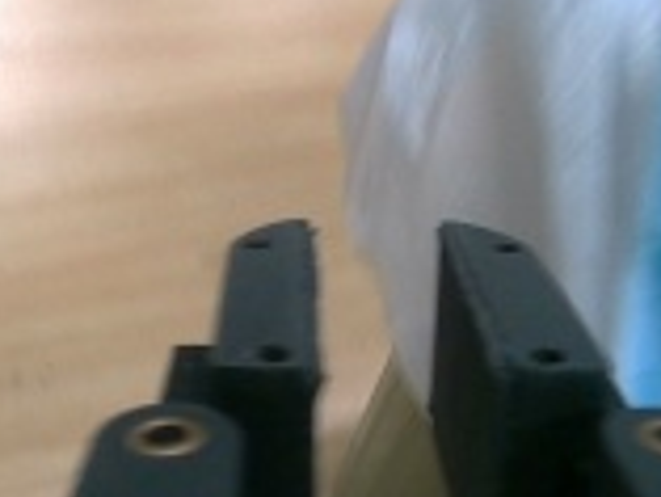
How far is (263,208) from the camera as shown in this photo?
370 mm

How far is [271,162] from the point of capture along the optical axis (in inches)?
15.46

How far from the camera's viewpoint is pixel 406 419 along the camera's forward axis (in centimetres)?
22.8

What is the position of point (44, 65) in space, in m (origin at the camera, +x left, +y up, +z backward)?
(0.120, 0.076, -0.388)

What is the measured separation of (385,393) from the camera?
0.806 feet

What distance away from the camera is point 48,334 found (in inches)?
11.64

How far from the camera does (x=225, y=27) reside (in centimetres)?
45.2

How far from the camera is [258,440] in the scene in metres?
0.083

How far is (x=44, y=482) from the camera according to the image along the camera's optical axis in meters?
0.259

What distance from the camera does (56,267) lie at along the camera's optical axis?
0.316 meters
